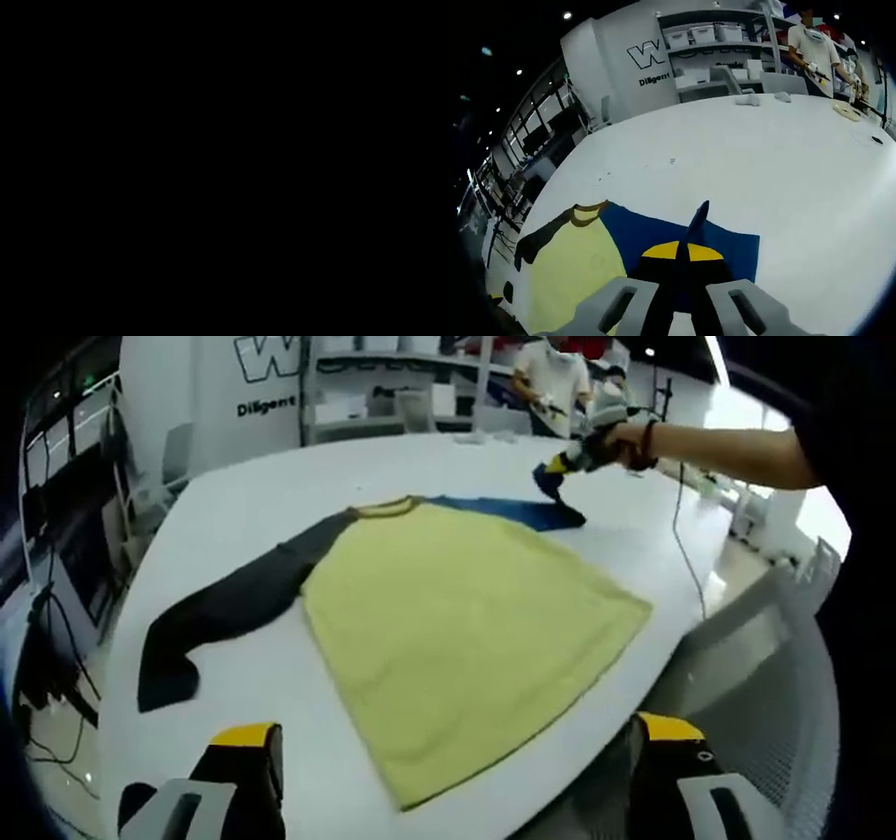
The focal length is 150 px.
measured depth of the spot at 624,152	0.486 m
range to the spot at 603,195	0.340 m
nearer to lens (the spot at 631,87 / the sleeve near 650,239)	the sleeve near 650,239
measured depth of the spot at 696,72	1.663 m
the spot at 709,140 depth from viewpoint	0.408 m
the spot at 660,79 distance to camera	2.012 m
